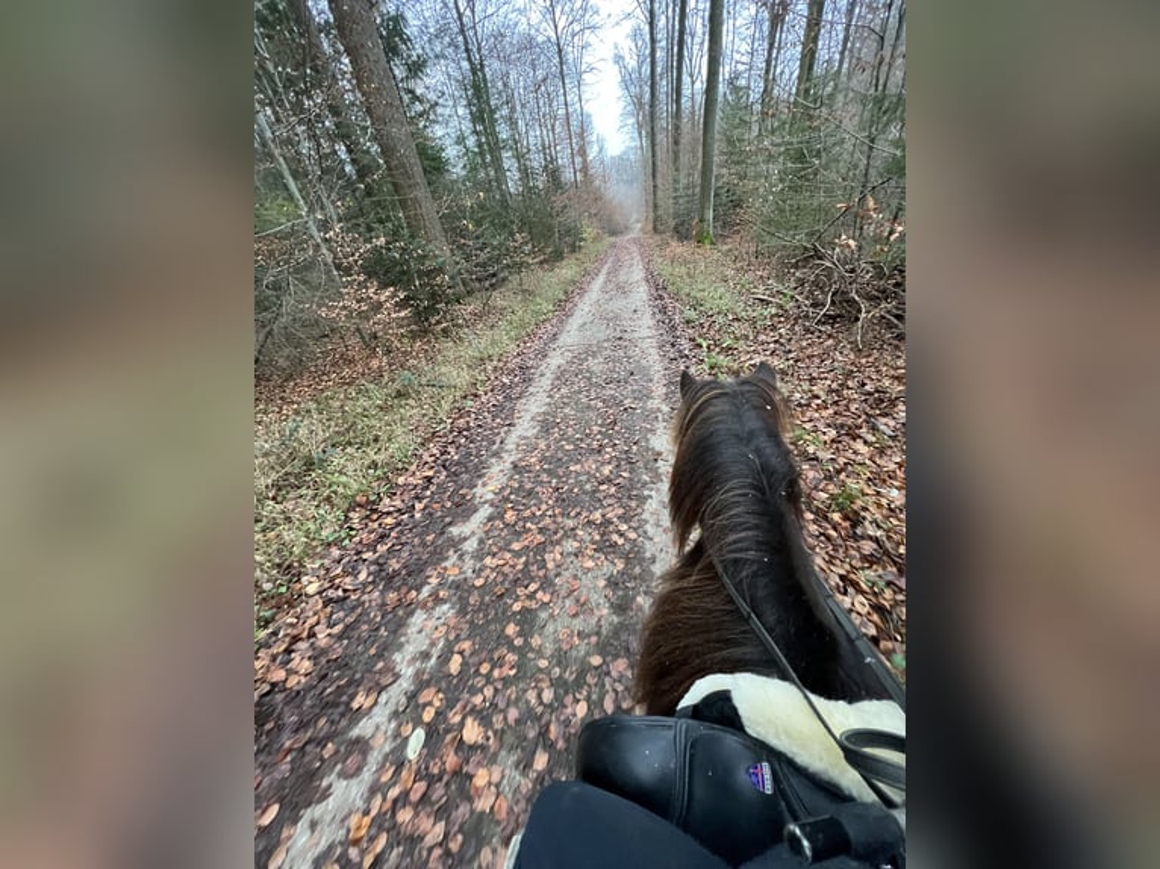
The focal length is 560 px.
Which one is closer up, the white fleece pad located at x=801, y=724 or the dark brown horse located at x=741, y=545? the white fleece pad
